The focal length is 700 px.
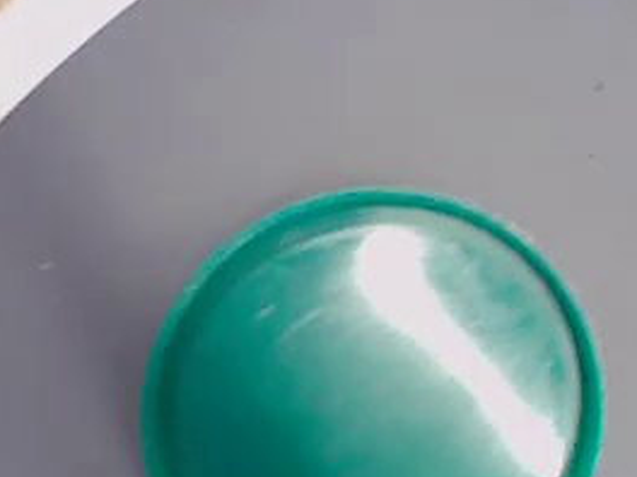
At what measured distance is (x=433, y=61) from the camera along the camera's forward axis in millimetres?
129

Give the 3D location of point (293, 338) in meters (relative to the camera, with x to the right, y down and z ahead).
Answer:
(-0.005, 0.018, 0.122)

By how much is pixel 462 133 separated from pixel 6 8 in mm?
112

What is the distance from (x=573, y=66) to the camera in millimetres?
127

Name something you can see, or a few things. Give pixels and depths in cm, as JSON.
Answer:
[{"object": "lid", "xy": [372, 408], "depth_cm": 12.0}]

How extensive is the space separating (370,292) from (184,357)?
3.6cm

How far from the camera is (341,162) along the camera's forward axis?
0.420 ft

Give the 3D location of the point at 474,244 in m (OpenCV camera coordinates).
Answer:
(0.028, 0.001, 0.121)

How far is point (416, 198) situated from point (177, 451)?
6.4cm

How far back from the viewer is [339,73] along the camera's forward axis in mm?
130

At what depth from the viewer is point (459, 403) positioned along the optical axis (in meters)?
0.119

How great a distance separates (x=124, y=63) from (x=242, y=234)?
48 millimetres

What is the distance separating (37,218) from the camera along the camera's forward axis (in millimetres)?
132

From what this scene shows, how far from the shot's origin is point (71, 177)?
5.19 inches

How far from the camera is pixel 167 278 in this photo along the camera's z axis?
0.128 meters
